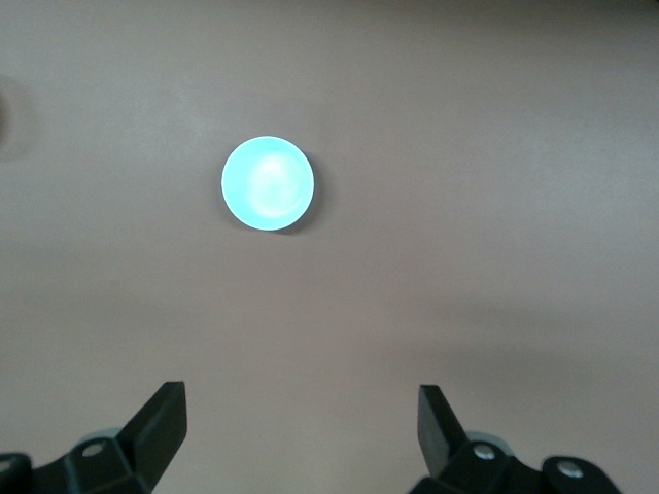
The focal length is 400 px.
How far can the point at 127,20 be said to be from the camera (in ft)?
1.747

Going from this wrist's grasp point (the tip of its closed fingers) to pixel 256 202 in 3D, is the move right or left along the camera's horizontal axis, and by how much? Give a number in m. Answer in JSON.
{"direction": "left", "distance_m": 0.092}

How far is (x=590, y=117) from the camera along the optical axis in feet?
1.726

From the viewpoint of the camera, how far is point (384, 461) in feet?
1.920

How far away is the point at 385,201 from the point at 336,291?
14.4 centimetres

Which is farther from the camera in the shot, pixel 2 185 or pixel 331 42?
pixel 2 185

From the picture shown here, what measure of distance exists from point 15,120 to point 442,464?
2.269 ft

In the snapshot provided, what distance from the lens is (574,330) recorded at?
556mm

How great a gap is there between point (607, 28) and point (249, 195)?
515 mm

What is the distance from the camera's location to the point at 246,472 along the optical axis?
0.596m

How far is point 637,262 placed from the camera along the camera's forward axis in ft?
1.785

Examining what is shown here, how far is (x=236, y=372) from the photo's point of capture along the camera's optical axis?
57.8cm

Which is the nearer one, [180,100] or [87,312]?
[180,100]

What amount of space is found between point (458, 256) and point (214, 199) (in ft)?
1.147

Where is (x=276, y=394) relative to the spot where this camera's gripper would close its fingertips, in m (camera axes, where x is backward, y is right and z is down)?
(-0.416, -0.070, 0.153)

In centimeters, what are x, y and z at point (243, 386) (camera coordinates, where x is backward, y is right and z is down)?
(-58.0, -12.9, 20.1)

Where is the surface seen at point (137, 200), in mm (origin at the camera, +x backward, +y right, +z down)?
(-561, -275, -69)

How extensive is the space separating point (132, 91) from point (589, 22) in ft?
2.015

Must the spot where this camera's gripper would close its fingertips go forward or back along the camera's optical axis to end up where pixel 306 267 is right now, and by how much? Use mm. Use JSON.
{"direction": "forward", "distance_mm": 399}

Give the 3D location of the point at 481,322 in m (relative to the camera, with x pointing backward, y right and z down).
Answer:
(-0.561, 0.211, 0.105)

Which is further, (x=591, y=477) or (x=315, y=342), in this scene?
(x=315, y=342)

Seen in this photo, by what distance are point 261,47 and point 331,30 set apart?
0.096m

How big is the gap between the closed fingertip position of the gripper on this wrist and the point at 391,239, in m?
0.408

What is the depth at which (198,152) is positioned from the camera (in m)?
0.551

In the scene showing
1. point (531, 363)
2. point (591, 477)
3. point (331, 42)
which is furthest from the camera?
point (531, 363)

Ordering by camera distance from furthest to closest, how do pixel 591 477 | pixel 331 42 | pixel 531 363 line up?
pixel 531 363 > pixel 331 42 > pixel 591 477

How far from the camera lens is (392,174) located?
54.6 centimetres
